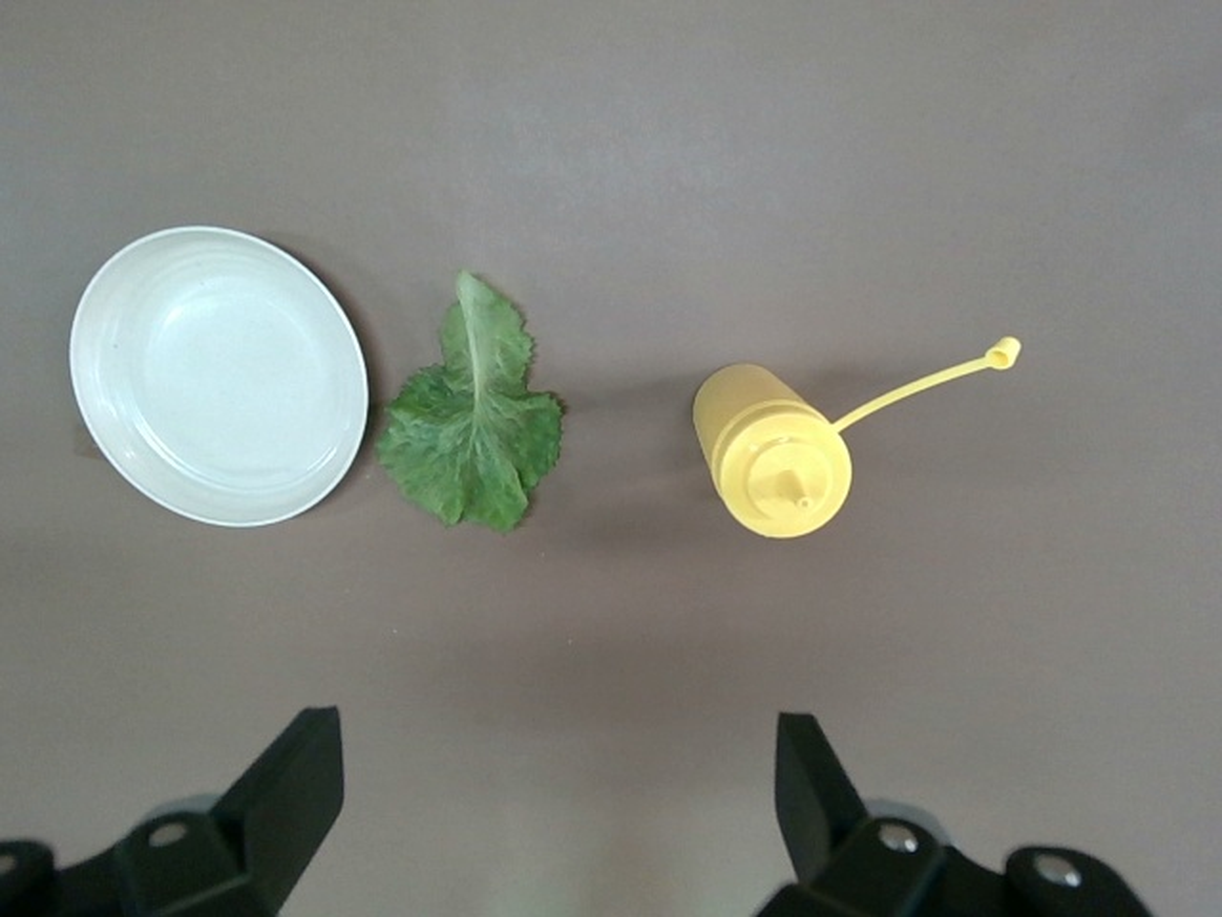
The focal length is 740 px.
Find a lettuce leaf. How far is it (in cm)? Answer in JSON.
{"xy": [472, 411], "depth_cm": 49.1}
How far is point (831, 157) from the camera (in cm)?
45.8
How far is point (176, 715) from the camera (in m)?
0.576
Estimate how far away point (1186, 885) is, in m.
0.587
